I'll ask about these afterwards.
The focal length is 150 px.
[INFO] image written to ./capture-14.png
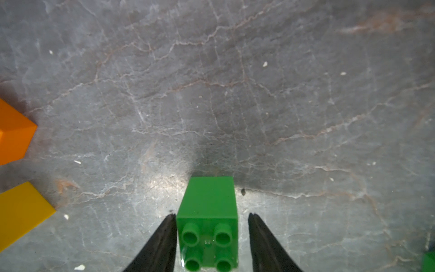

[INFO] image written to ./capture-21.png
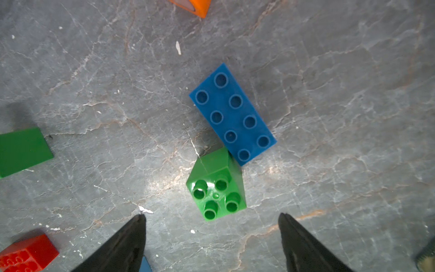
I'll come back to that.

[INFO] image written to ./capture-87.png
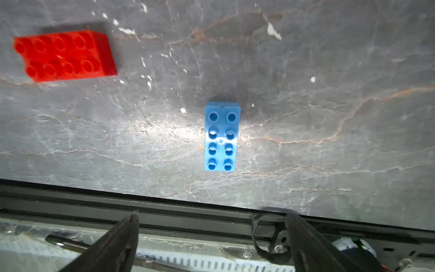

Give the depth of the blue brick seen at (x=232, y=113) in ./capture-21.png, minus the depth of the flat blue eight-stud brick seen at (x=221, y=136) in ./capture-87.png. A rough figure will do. -0.04 m.
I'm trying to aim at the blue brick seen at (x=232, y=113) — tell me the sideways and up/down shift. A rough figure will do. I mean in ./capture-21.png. Right: 0.01 m and up: 0.05 m.
